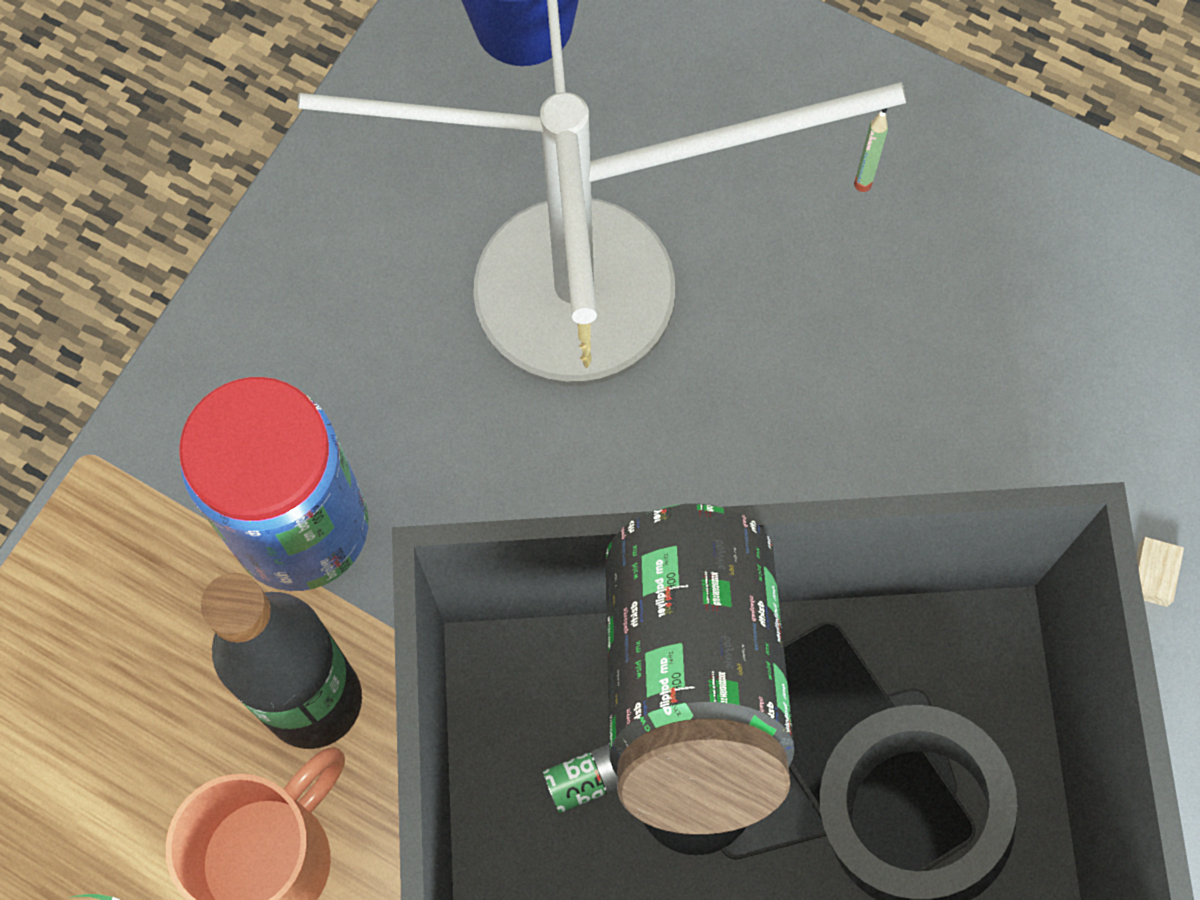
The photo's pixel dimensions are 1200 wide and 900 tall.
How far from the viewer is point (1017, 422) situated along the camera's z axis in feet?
3.642

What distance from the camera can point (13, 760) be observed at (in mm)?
1046

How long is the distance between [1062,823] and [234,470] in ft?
1.682

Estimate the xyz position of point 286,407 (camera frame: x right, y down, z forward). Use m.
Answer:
(-0.169, -0.023, 0.954)

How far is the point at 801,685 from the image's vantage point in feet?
3.406

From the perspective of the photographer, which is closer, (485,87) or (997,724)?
(997,724)

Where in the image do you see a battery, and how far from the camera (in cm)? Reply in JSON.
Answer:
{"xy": [581, 779], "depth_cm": 101.1}

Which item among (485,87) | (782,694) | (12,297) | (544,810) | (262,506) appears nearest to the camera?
(782,694)

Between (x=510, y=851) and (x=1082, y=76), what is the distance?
1.293 meters

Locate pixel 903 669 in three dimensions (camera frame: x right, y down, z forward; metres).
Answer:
(0.181, 0.131, 1.056)

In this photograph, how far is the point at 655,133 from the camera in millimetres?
1180

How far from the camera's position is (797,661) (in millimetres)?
1044

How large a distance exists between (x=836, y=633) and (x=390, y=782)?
10.94 inches

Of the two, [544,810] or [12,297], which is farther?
[12,297]

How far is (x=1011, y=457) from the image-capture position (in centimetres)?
110.2

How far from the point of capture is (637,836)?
102.5 cm

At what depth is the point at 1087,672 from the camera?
0.968m

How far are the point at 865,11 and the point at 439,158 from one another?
0.972 m
